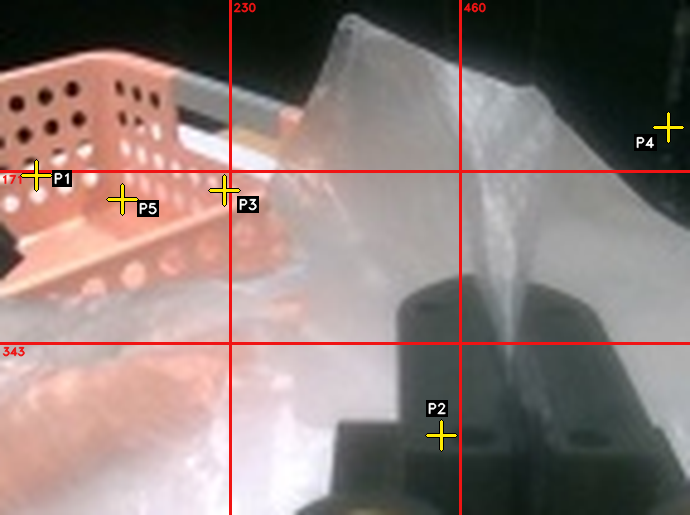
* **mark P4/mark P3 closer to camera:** Mark P3.
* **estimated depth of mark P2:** 81 millimeters.
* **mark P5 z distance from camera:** 556 millimeters.
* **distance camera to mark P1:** 532 millimeters.
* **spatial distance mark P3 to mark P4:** 1466 millimeters.
